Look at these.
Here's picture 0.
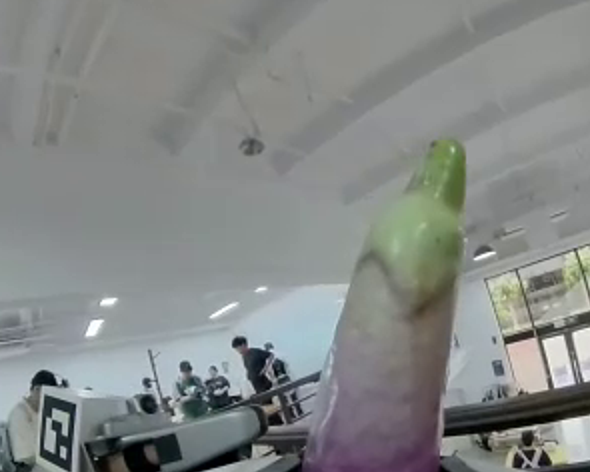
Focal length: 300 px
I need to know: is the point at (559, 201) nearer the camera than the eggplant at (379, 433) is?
No.
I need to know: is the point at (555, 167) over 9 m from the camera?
No.
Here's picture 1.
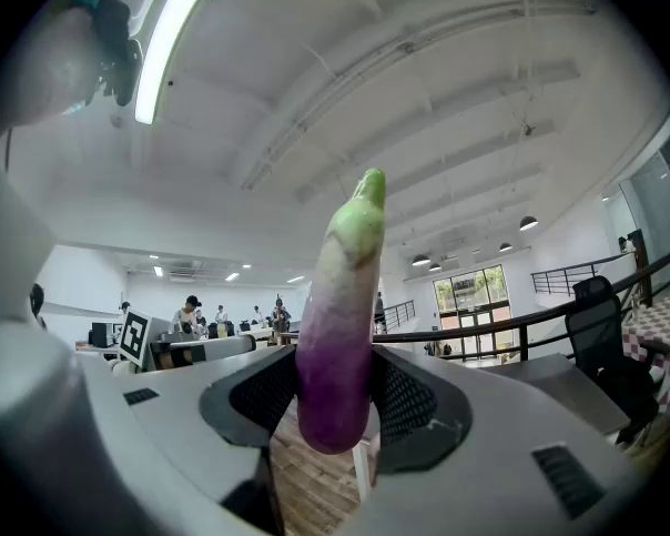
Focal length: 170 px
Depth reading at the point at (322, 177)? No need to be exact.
2.9 m.
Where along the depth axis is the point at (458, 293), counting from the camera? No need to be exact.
6.5 m.
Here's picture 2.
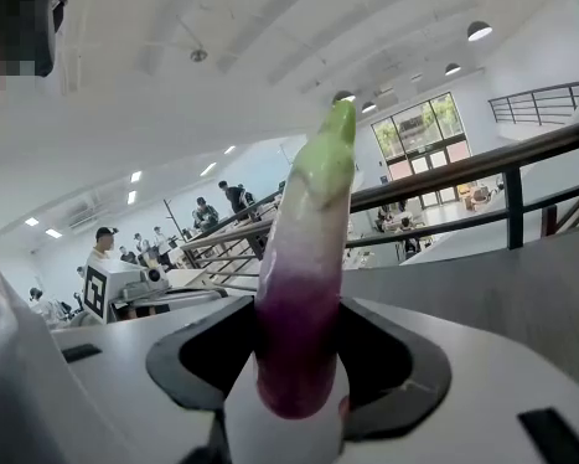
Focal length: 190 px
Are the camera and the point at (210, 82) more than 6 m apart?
No.
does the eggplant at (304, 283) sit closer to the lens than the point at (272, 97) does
Yes.
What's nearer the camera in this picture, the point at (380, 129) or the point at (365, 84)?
The point at (365, 84).
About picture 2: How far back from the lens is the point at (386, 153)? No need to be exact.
6.1 m.
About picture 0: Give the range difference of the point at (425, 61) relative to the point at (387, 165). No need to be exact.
-1.7 m.
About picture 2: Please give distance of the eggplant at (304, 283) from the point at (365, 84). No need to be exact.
7.2 m.
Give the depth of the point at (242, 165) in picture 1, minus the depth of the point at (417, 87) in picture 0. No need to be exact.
-1.2 m.
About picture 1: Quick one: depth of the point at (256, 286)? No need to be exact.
6.8 m.
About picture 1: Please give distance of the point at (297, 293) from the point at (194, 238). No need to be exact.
5.4 m.
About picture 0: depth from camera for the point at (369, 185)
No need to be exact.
4.9 m.
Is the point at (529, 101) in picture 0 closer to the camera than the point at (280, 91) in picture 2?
Yes.
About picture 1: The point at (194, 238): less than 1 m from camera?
No.
